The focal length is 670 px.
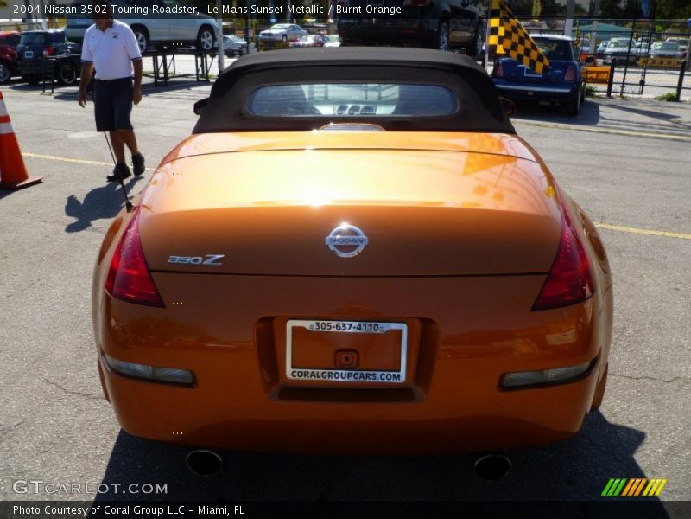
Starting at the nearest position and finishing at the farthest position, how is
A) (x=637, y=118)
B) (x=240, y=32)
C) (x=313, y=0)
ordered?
(x=637, y=118) → (x=240, y=32) → (x=313, y=0)

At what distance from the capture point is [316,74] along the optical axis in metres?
3.23

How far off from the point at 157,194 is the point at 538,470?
1718 mm

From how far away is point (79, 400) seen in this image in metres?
2.98

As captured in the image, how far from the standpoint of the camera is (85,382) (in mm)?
3117

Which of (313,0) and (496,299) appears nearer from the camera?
(496,299)

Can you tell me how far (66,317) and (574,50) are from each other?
1212 cm

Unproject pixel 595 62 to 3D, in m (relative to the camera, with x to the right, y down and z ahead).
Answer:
(7.80, -6.13, 20.91)

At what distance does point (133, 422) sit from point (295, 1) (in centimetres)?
6265

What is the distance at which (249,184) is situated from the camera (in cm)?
220

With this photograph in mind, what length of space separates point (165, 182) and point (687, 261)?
3983mm

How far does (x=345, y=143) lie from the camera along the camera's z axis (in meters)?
2.62

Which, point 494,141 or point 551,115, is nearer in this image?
point 494,141

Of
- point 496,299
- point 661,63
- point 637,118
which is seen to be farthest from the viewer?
point 661,63

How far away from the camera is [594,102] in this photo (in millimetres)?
15273

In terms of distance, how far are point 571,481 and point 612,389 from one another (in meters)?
0.79

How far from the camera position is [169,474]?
8.16 ft

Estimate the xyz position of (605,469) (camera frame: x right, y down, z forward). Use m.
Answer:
(0.98, 0.79, 2.52)

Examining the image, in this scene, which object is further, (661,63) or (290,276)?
(661,63)

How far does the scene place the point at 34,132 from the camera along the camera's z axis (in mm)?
10188

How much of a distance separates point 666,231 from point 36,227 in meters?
5.20

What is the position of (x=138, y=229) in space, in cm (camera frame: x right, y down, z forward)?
(-65, -9, 211)

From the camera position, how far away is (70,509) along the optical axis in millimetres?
2301
